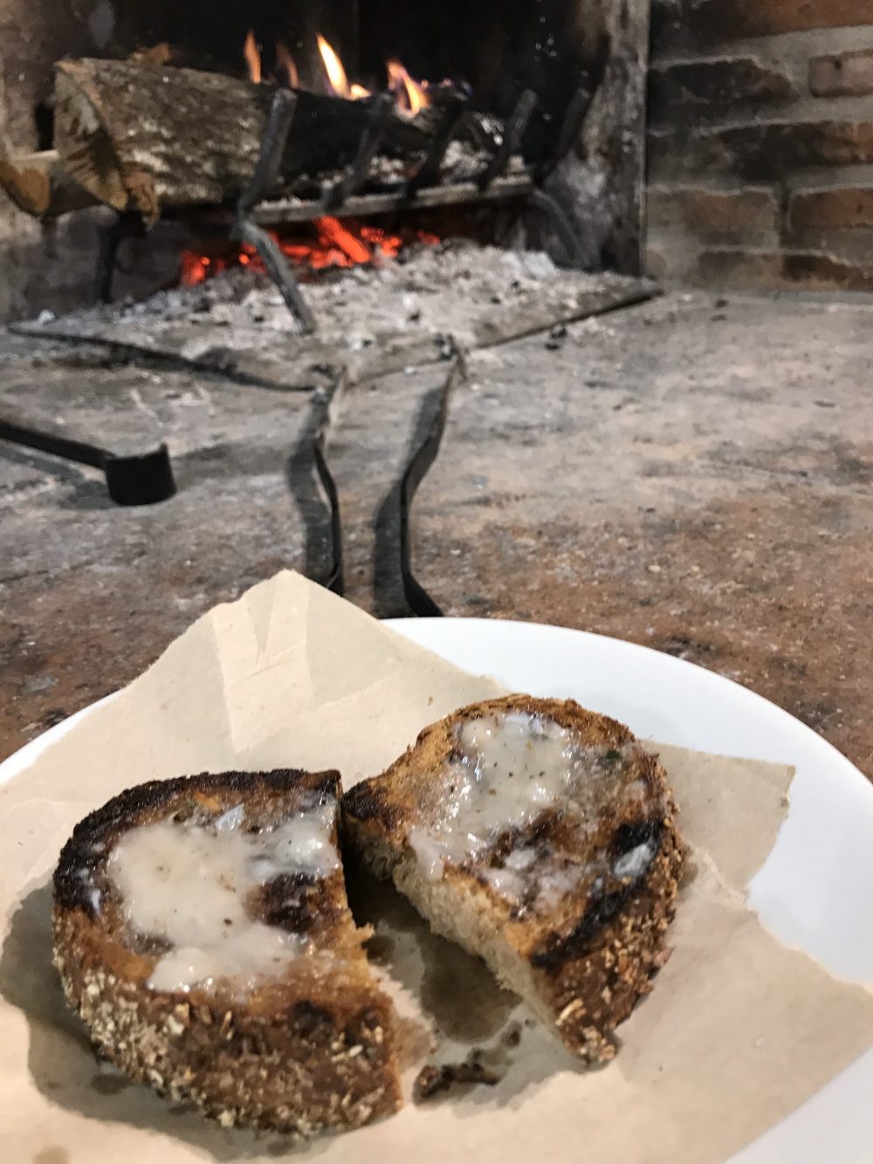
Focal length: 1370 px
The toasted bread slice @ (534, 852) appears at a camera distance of thirty-one centimetres.
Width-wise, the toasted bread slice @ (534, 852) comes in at six centimetres.
